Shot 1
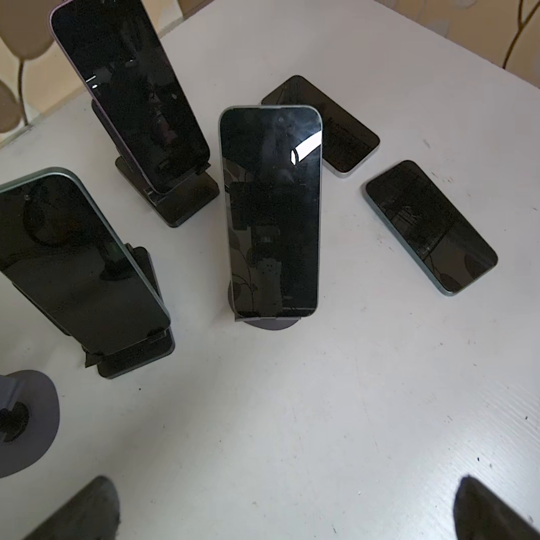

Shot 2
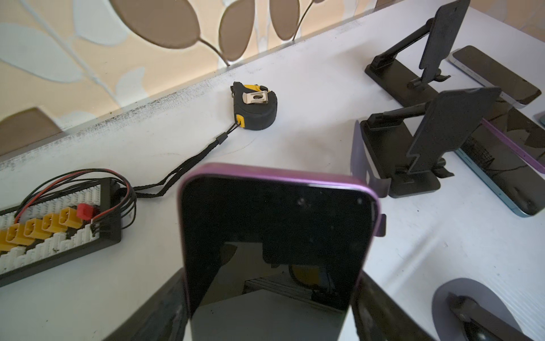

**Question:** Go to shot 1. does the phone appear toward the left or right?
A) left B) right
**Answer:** B

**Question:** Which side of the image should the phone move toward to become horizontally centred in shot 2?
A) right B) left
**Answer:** B

